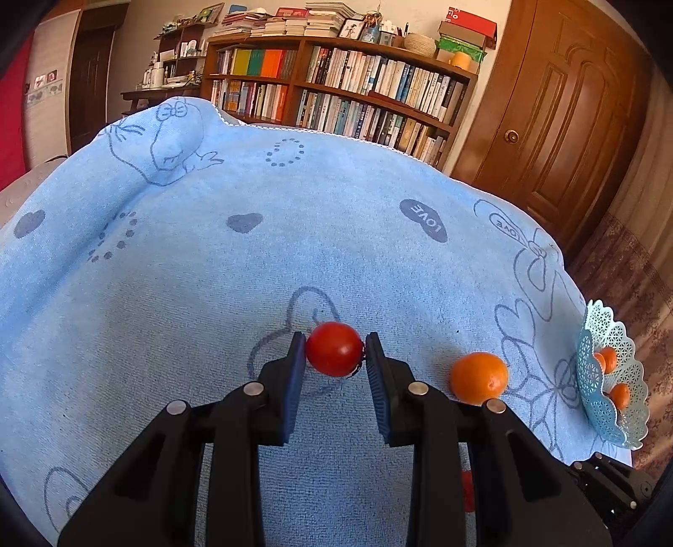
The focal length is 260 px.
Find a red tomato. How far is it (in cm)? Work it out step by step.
Position in the image: (335, 348)
Edges: (311, 333), (358, 364)
Size in pixels = √((358 − 311)² + (364 − 333)²) = 56 px
Physical size ≈ 2.7 cm
Distance from the camera = focal length × physical size / size in pixels = 260 × 2.7 / 56 = 12.5 cm
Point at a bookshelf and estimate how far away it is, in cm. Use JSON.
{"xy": [298, 88], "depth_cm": 105.6}
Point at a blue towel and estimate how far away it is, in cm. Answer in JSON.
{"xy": [167, 263], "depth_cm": 16.0}
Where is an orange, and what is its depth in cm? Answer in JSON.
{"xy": [480, 377], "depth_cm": 13.3}
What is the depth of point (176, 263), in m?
0.163
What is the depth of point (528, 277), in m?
0.277
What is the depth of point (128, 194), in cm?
17.1
